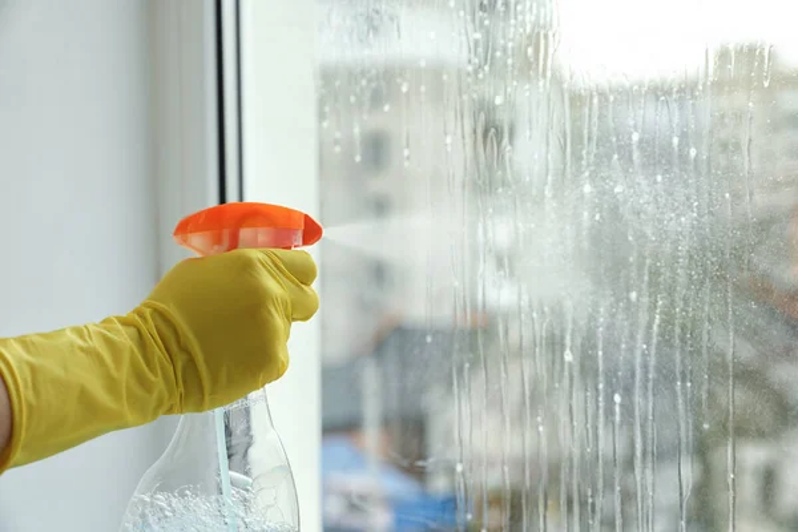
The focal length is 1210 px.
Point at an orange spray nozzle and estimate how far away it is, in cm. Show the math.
Pixel: (246, 228)
Opposite edges: (174, 230), (321, 226)
Size in pixels = √((321 − 174)² + (230 − 226)²) = 147 px
Physical size ≈ 10.0 cm
Depth = focal length × physical size ÷ size in pixels = 1210 × 10.0 ÷ 147 = 82.3 cm
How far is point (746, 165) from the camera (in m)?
0.847
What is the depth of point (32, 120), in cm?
95.7
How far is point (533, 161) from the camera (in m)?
0.944
